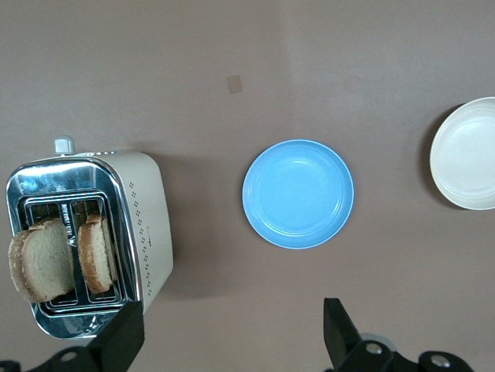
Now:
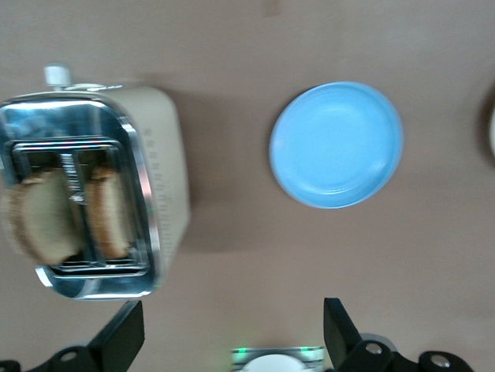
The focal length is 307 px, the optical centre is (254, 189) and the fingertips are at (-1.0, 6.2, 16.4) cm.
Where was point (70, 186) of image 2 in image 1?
[66, 231]
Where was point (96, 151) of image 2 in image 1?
[89, 201]
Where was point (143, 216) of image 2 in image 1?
[126, 257]
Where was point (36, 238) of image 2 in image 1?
[33, 276]
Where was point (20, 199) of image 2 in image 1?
[23, 241]
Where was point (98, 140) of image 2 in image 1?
[90, 192]
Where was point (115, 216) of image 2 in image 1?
[101, 254]
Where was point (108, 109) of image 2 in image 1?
[99, 167]
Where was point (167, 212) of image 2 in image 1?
[148, 253]
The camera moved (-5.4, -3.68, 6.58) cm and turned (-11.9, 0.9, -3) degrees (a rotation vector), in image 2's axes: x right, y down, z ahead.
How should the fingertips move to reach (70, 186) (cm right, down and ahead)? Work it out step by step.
Same point in image 1: (66, 231)
Lens distortion: small
Without the rotation = (66, 231) rotated by (11.9, -0.9, 3) degrees = (60, 157)
Shift in y = 157 - 186 = -29 px
Pixels from centre = 157 - 189 = -32 px
Depth = (focal length * move down - pixels from centre * move ahead) / shift = (307 * (-3.68) - (-32) * 6.58) / (-29) = (-1129.76 - (-210.56)) / (-29) = -919.2 / (-29) = 31.7 cm
Right of the camera ~ -19.3 cm
Down from the camera ~ -0.4 cm
Offset = (right, down, depth) - fingertips = (-19.3, -0.4, 31.7) - (-1.0, 6.2, 16.4) = (-18.3, -6.6, 15.3) cm
If I closed now, would that point be between the fingertips? no
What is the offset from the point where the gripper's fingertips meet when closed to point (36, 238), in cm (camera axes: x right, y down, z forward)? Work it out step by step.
Same point in image 1: (33, 276)
Lens distortion: small
Without the rotation = (33, 276) rotated by (11.9, -0.9, 3) degrees = (30, 199)
Shift in y = 199 - 238 = -39 px
Pixels from centre = 199 - 189 = 10 px
Depth = (focal length * move down - pixels from centre * move ahead) / shift = (307 * (-3.68) - 10 * 6.58) / (-39) = (-1129.76 - 65.8) / (-39) = -1195.56 / (-39) = 30.7 cm
Right of the camera ~ -22.1 cm
Down from the camera ~ 4.9 cm
Offset = (right, down, depth) - fingertips = (-22.1, 4.9, 30.7) - (-1.0, 6.2, 16.4) = (-21.1, -1.3, 14.3) cm
If I closed now, would that point be between the fingertips? no
